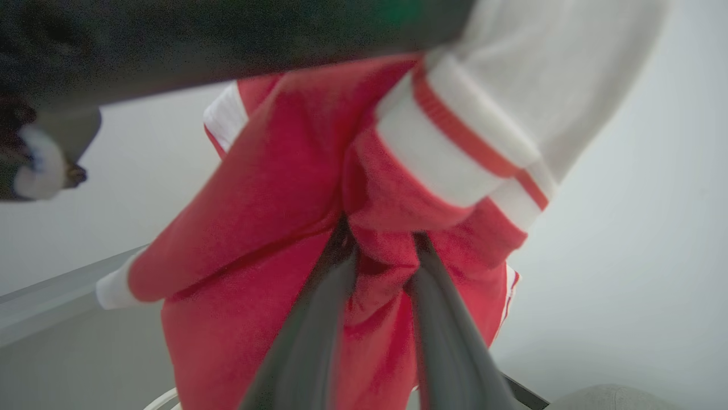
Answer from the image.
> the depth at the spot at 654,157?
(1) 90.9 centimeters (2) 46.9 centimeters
(2)
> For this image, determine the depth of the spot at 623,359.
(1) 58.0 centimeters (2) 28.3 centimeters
(1)
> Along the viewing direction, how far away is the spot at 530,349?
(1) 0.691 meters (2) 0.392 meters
(1)
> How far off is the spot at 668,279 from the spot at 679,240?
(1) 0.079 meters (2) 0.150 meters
(1)
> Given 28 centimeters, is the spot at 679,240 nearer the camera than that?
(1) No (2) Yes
(1)
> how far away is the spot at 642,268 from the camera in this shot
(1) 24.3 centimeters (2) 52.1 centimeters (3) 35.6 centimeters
(2)
